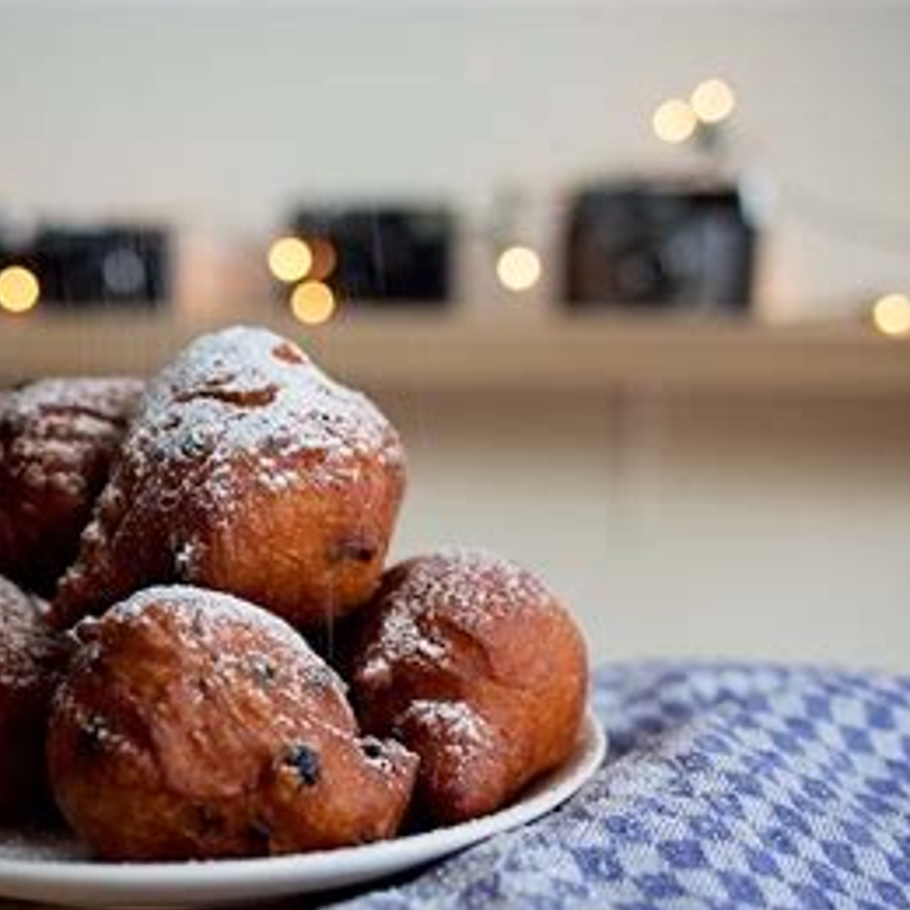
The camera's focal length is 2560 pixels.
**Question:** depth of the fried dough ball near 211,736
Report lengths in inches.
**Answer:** It's 19.7 inches away.

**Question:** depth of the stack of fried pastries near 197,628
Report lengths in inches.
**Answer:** It's 20.0 inches away.

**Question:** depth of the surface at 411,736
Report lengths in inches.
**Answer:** It's 21.0 inches away.

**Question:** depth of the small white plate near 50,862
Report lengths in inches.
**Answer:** It's 19.9 inches away.

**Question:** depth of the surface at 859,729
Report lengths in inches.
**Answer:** It's 24.5 inches away.

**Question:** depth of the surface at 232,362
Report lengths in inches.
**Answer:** It's 22.4 inches away.

